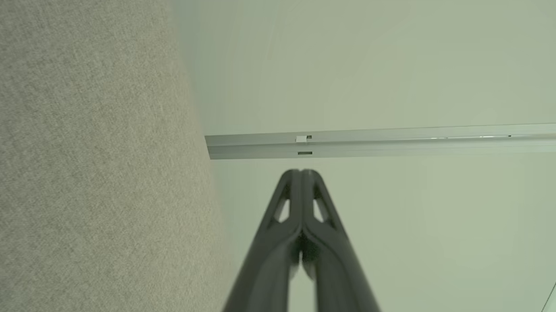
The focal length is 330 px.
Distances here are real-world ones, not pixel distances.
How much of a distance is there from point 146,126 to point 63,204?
107 millimetres

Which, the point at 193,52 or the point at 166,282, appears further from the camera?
the point at 193,52

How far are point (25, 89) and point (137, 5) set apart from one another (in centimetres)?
14.3

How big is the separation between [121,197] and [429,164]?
27.52 inches

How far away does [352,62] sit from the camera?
26.18 inches

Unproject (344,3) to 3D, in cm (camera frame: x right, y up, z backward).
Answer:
(12.7, 28.8, -61.0)

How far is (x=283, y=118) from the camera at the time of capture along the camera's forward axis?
2.446 ft

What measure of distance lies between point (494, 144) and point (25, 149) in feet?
2.712

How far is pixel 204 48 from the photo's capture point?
2.215 ft

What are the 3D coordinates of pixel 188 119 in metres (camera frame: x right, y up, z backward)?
(-0.101, 0.043, -0.377)

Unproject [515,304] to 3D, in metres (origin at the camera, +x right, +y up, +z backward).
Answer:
(0.724, -0.453, -0.938)

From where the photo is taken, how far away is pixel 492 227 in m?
0.817

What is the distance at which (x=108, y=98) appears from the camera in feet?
0.753

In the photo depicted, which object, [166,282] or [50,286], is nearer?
[50,286]

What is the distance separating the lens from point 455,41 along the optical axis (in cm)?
62.5

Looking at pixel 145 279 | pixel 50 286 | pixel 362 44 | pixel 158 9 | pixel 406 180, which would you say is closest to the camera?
pixel 50 286

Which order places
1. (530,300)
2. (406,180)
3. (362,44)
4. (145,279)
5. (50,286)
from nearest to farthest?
(50,286) < (145,279) < (362,44) < (406,180) < (530,300)

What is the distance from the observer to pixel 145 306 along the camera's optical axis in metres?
0.264

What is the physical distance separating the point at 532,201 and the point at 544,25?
1.379 ft

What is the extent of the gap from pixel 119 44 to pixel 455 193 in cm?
79.5

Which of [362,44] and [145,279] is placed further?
[362,44]

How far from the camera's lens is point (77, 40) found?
202 mm

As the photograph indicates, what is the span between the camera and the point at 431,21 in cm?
61.2
